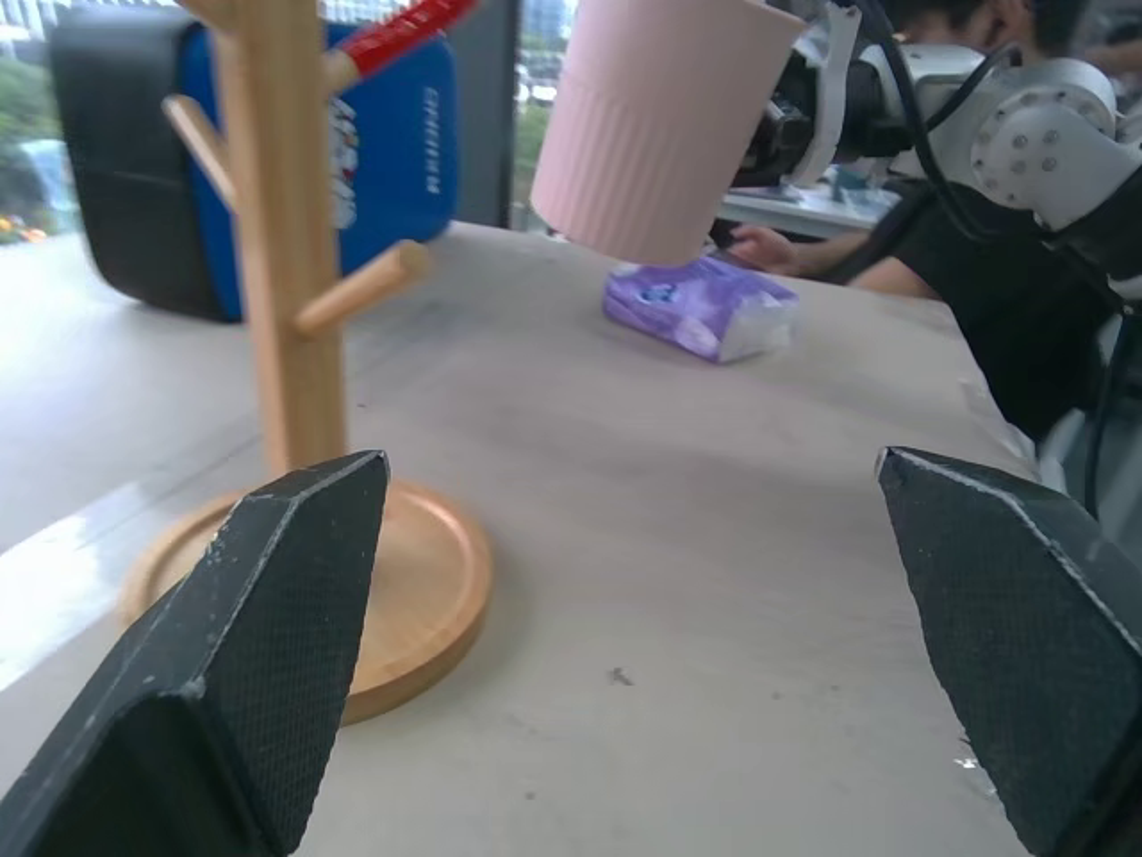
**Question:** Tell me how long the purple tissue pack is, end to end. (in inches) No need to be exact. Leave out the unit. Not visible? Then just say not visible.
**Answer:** 6

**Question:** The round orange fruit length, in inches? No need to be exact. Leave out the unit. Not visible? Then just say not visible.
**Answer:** not visible

